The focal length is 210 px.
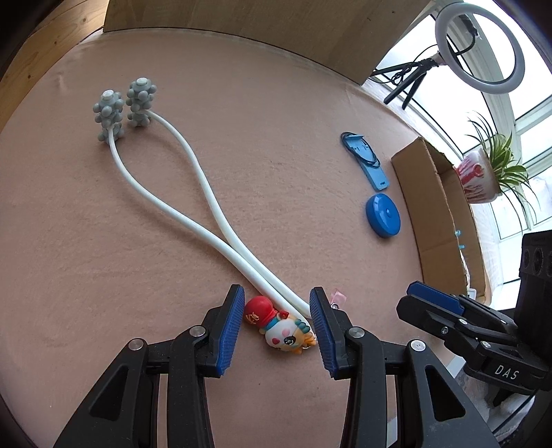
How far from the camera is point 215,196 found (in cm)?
14.3

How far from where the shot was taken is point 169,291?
11.2 cm

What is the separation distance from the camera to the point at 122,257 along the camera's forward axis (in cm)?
10.4

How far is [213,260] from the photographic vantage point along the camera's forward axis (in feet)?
0.423

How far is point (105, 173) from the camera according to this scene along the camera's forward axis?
0.110 meters

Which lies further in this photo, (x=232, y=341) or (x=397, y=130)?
(x=397, y=130)

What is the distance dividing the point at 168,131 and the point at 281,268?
140 millimetres

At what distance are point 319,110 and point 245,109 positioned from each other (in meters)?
0.107

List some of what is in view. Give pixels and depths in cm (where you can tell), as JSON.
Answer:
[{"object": "ring light", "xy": [480, 45]}, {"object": "potted plant", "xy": [490, 169]}, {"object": "white two-armed massager", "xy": [210, 196], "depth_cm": 13.3}, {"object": "small figurine keychain", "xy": [281, 327], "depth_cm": 11.6}]

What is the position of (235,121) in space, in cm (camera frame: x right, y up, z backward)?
(-3.7, 10.3, -17.1)

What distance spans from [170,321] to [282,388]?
86 mm

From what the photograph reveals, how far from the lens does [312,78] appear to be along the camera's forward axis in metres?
0.266

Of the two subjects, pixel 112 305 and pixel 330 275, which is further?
pixel 330 275

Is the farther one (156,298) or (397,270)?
(397,270)

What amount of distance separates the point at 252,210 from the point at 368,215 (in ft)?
0.402

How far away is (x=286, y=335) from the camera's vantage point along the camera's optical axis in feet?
0.376

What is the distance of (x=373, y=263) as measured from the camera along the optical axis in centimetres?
18.9

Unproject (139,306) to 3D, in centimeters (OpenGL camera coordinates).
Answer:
(-8.0, -4.2, -10.1)
